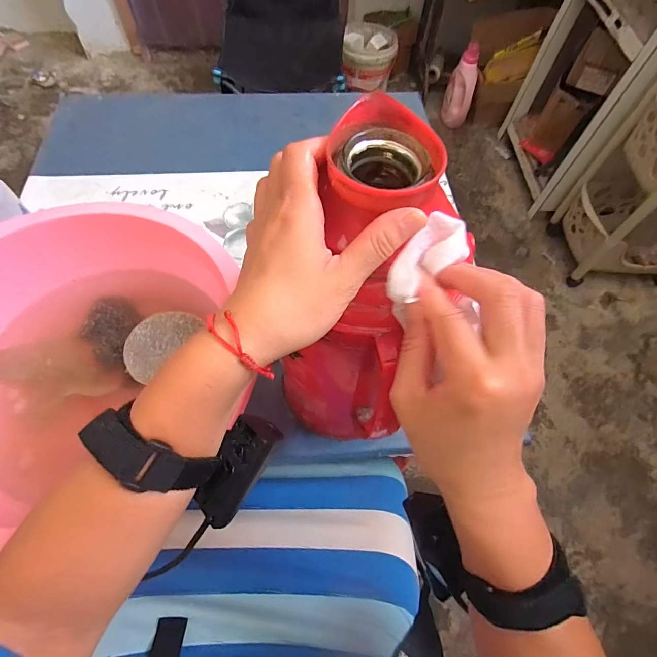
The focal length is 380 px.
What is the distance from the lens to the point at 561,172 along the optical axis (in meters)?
1.27

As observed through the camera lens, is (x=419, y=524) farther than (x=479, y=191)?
No

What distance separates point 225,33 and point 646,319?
1.75 m

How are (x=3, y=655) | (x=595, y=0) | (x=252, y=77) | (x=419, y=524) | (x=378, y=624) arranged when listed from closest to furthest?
(x=3, y=655), (x=419, y=524), (x=378, y=624), (x=595, y=0), (x=252, y=77)

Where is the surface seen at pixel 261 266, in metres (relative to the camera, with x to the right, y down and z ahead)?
(-0.037, -0.034, 0.209)

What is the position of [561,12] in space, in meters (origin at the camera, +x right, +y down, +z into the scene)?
(0.763, -1.032, 1.227)

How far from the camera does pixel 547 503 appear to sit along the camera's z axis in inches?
40.96

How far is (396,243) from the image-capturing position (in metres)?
0.21

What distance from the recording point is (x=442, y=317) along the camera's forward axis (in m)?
0.20

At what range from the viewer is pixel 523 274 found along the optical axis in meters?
1.34

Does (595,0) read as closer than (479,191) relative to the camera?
Yes

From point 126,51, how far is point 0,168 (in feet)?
2.71

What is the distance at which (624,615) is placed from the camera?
91.5 centimetres

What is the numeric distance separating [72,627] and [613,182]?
1.72m

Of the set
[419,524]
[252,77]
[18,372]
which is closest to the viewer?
[419,524]

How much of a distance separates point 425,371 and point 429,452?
1.84 inches

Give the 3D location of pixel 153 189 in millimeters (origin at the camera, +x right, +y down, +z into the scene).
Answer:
(-329, -262, 706)

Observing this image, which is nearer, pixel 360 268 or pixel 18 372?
pixel 360 268

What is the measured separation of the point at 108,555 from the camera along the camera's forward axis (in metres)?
0.20

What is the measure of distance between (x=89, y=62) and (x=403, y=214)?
7.550 ft

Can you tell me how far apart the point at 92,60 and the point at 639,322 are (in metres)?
2.55

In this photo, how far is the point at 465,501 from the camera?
0.21 m

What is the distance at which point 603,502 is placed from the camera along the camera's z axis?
1.02 metres
